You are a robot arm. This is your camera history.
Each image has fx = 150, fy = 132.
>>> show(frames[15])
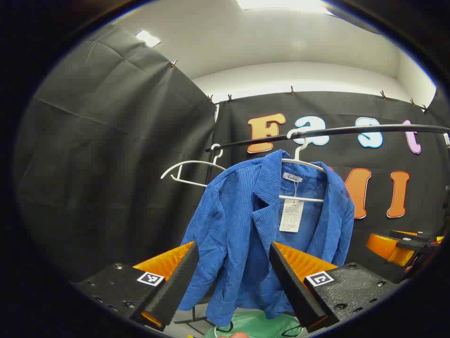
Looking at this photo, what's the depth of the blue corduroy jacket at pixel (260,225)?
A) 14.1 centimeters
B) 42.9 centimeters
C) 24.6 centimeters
C)
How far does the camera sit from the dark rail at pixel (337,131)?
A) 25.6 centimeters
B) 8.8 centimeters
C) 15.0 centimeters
A)
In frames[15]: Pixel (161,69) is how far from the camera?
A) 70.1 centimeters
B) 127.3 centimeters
A)
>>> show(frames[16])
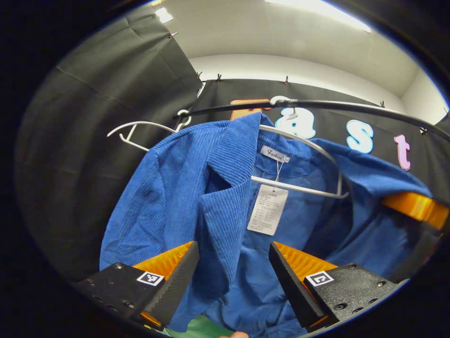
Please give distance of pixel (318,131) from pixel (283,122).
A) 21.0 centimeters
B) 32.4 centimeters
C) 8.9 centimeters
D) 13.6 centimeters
A)
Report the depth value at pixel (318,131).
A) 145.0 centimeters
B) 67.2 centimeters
B)
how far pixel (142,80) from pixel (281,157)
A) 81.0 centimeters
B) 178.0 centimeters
A)
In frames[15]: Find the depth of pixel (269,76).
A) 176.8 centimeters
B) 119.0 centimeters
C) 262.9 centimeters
A)
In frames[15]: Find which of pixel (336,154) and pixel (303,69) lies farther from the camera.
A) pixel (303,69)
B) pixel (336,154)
A)
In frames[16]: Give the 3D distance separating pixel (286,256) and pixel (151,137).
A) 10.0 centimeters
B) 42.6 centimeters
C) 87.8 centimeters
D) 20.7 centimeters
C)
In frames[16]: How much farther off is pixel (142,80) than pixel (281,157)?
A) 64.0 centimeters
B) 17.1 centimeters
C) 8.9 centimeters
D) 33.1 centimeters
D)
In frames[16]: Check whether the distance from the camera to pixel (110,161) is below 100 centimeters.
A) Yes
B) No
A)
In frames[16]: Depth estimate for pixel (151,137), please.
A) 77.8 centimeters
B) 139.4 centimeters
A)
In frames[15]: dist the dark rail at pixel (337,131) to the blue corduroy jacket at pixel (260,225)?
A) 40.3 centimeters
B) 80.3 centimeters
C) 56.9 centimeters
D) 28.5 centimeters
D)
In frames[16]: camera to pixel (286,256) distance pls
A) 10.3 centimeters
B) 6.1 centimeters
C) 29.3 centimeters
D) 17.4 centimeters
A)
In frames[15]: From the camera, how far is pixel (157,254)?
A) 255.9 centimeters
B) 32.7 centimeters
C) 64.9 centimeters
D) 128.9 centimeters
C)
